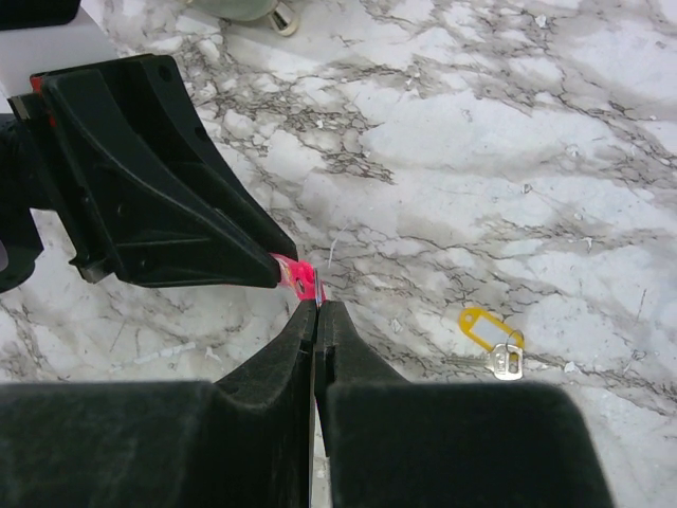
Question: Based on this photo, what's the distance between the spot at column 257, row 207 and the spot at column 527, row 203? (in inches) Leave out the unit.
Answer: 8.4

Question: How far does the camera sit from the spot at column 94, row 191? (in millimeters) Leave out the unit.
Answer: 180

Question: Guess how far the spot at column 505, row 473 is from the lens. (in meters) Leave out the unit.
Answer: 0.030

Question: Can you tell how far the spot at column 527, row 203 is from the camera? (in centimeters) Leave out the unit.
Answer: 31.5

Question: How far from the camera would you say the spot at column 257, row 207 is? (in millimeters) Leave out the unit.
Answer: 206

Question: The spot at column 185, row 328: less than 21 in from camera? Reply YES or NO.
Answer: YES.

